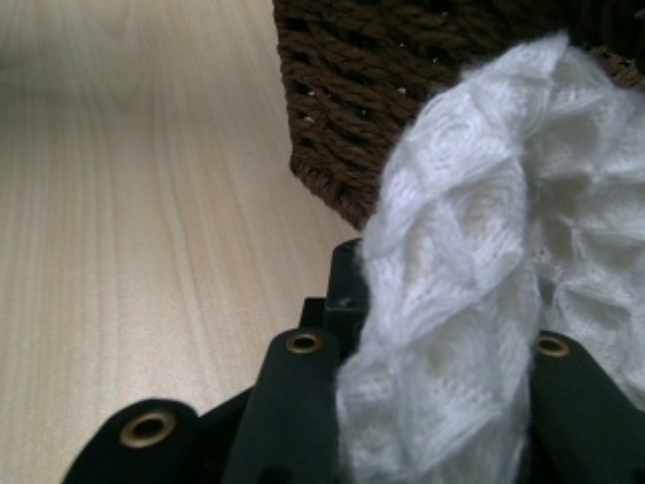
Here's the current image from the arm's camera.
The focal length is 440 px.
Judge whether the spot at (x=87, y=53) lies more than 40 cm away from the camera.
no
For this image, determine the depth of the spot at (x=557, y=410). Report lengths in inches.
approx. 2.3 in
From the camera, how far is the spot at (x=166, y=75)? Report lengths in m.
approx. 0.232 m
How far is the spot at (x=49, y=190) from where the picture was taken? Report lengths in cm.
approx. 18.1 cm
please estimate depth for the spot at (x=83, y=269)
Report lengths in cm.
approx. 15.7 cm
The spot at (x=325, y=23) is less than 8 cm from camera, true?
no
